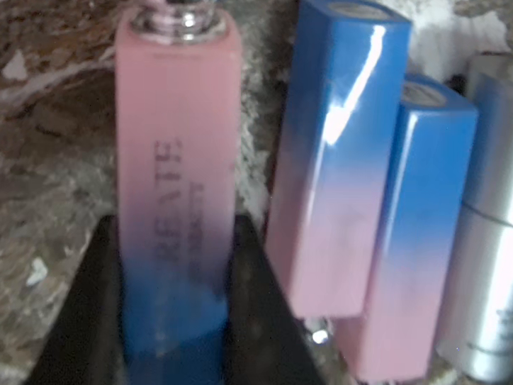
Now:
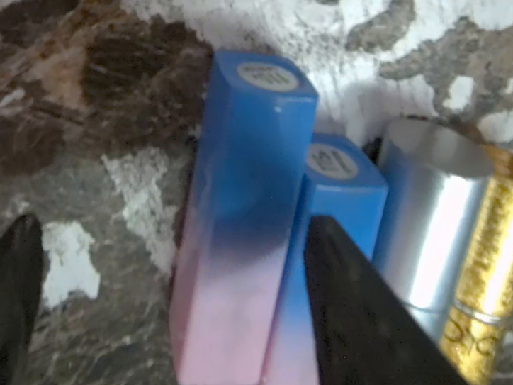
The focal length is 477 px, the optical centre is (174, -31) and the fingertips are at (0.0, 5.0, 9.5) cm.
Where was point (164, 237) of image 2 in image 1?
[256, 182]
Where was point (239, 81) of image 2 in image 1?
[334, 14]
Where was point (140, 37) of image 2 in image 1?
out of view
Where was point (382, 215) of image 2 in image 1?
[473, 142]
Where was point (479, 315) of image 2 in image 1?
out of view
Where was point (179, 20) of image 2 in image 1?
out of view
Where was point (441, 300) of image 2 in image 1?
out of view
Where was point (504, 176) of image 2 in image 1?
out of view
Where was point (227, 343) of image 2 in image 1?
[332, 270]
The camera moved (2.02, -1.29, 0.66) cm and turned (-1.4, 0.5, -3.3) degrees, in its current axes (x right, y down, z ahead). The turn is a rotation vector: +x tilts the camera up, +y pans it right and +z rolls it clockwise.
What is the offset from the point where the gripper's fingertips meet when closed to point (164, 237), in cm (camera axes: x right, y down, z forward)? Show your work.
Match in image 1: (256, 182)
Lens distortion: small
With the camera's turn undone = (256, 182) rotated by (1.4, -0.5, 3.3) degrees = (239, 172)
Parallax in x = 239 - 164 = 75 px
Pixels from centre = 239 - 174 = 65 px
Depth = (focal length * move right - pixels from centre * move ahead) / parallax = (477 * 2.02 - 65 * 0.66) / 75 = (963.54 - 42.9) / 75 = 920.64 / 75 = 12.3 cm
Right of the camera: about -0.2 cm
Down from the camera: about 6.5 cm
Offset = (right, down, depth) - fingertips = (-0.2, 6.5, 12.3) - (0.0, 5.0, 9.5) = (-0.2, 1.5, 2.8) cm
Between the fingers? no
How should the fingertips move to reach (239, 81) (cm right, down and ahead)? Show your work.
Match in image 1: (334, 14)
Lens distortion: small
With the camera's turn undone = (334, 14) rotated by (1.4, -0.5, 3.3) degrees = (327, 11)
Parallax in x = 327 - 239 = 88 px
Pixels from centre = 327 - 174 = 153 px
Depth = (focal length * move right - pixels from centre * move ahead) / parallax = (477 * 2.02 - 153 * 0.66) / 88 = (963.54 - 100.98) / 88 = 862.56 / 88 = 9.8 cm
Right of the camera = (x - centre x) * depth / focal length = (239 - 174) * 9.8 / 477 = 1.3 cm
Down from the camera = (y - centre y) * depth / focal length = (81 - (-31)) * 9.8 / 477 = 2.3 cm
Offset = (right, down, depth) - fingertips = (1.3, 2.3, 9.8) - (0.0, 5.0, 9.5) = (1.3, -2.7, 0.3) cm
Between the fingers? no
